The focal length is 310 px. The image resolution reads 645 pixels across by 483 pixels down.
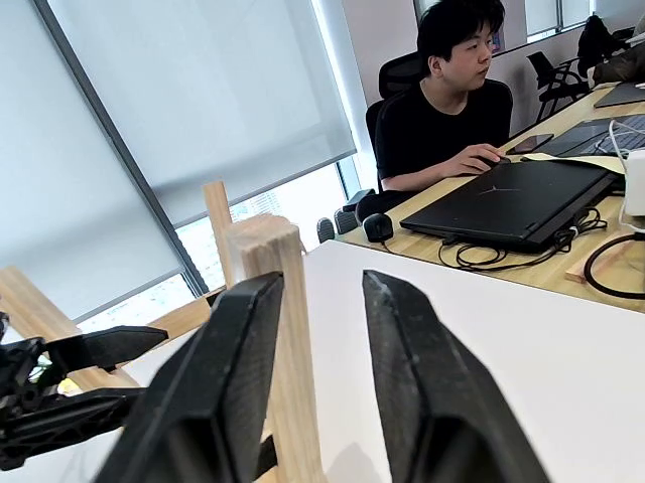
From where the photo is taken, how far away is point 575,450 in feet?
0.689

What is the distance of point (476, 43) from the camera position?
0.864 meters

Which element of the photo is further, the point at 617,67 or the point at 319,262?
the point at 617,67

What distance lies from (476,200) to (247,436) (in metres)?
0.643

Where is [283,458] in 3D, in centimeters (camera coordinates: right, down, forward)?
(-2.0, 10.3, 15.9)

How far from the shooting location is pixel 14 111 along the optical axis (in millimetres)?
1033

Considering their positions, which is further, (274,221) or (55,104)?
(55,104)

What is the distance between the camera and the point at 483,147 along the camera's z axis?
81.4 centimetres

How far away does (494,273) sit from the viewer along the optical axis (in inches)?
16.75

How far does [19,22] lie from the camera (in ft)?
3.261

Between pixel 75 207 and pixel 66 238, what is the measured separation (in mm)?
125

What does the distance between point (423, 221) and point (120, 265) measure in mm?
1255

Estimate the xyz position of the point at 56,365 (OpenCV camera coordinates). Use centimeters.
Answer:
(-18.2, 7.3, 21.0)

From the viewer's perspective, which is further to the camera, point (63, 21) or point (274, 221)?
point (63, 21)

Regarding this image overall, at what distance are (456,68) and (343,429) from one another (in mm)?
1014

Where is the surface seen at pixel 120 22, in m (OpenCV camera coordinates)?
(-0.777, -0.917, 1.172)

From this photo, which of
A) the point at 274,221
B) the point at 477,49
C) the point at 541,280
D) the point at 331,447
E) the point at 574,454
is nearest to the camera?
the point at 274,221

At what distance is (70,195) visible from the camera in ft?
3.801

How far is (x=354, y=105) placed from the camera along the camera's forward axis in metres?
1.577

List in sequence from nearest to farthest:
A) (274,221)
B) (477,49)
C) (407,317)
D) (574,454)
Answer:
(407,317), (274,221), (574,454), (477,49)

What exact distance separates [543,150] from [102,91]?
1.522 metres

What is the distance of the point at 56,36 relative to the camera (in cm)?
105.8

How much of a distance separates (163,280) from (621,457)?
59.23 inches
